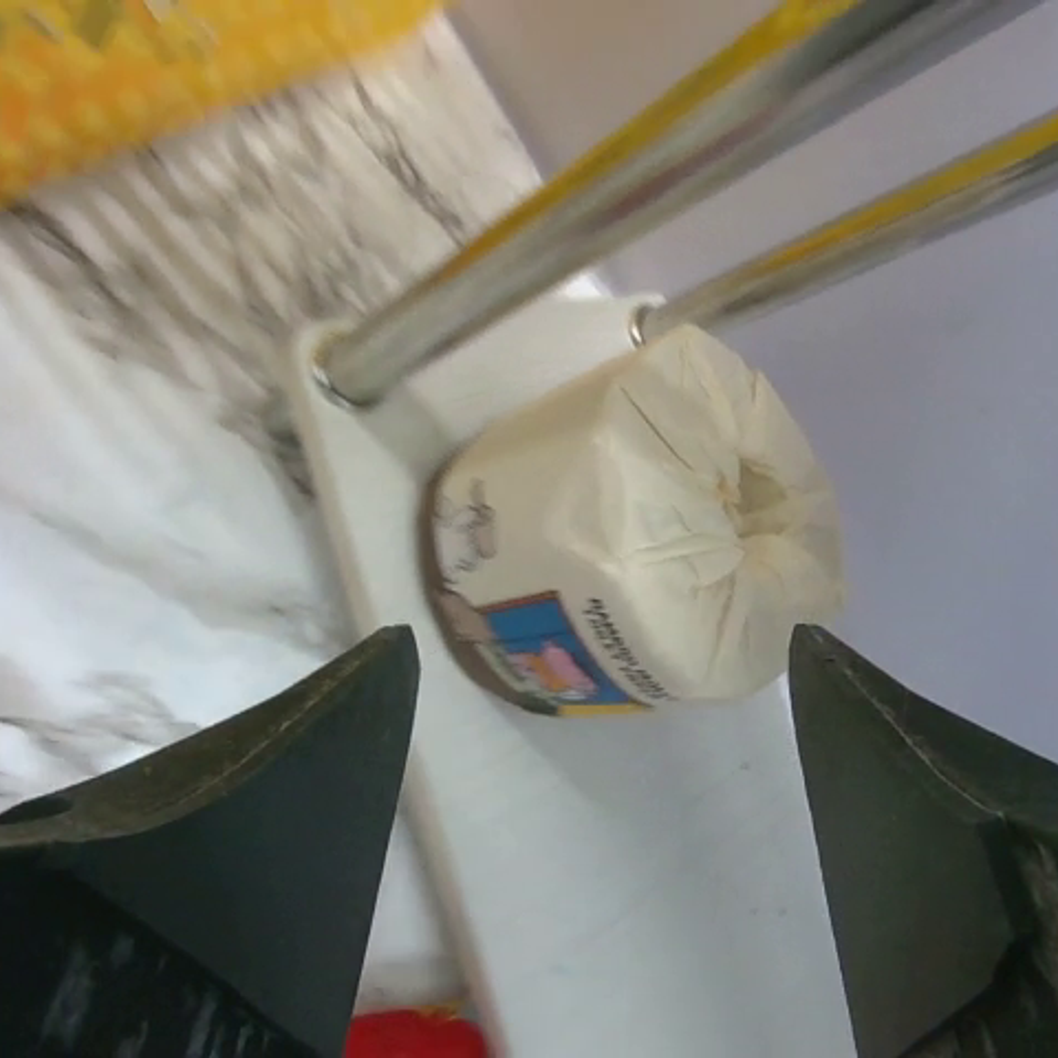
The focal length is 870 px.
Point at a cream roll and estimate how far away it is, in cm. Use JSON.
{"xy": [642, 530], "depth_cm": 24.6}
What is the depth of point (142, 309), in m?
0.33
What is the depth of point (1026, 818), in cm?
6.8
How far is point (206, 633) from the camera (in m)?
0.33
